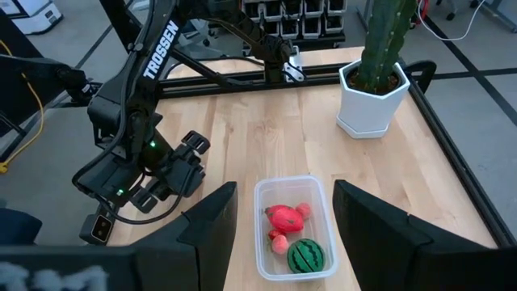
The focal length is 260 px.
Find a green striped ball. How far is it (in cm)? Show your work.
Position in the image: (305, 256)
Edges: (287, 255), (324, 255)
Apparent size = 324 − 287 = 37 px
Physical size ≈ 5.9 cm
Distance from the camera = focal length × physical size / apparent size = 260 × 5.9 / 37 = 41.5 cm
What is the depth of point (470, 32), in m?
2.344
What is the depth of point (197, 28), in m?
2.209
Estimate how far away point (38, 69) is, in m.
0.683
